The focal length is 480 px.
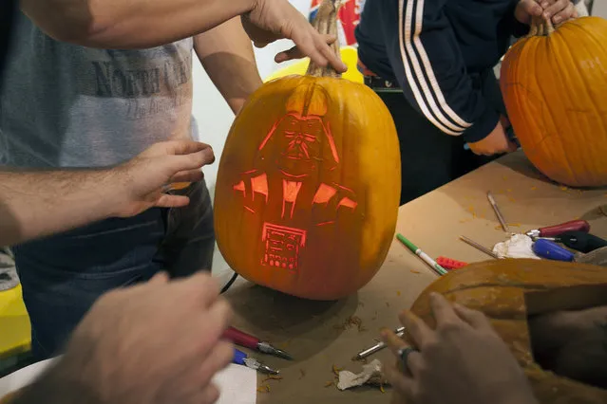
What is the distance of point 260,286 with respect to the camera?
38.1 inches

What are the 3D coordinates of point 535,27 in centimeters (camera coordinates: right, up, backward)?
(64, 48, -131)

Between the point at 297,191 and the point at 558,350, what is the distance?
18.2 inches

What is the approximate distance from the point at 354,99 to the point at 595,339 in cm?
52

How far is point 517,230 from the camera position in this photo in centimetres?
115

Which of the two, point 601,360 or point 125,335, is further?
point 601,360

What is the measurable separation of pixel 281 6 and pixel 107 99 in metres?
0.37

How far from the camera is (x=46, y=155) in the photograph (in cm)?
91

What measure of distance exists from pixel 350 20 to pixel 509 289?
2.49 m

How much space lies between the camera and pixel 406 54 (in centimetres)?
137

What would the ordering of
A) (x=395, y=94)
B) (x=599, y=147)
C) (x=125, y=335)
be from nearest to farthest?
(x=125, y=335) → (x=599, y=147) → (x=395, y=94)

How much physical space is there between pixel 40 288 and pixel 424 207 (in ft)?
3.06

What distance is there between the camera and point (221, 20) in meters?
0.77

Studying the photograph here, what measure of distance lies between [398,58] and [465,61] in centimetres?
25

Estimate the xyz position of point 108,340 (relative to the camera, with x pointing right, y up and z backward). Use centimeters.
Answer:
(-17, -12, -42)

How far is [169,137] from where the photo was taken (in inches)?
39.9

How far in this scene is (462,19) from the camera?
1413mm

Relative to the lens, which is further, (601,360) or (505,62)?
(505,62)

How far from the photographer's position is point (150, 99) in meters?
0.95

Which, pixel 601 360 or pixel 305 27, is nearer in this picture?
pixel 601 360

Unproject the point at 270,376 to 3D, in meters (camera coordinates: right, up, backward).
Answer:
(-0.05, -0.27, -0.75)

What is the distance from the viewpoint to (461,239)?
112 centimetres

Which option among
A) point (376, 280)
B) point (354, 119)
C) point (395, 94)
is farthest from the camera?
point (395, 94)
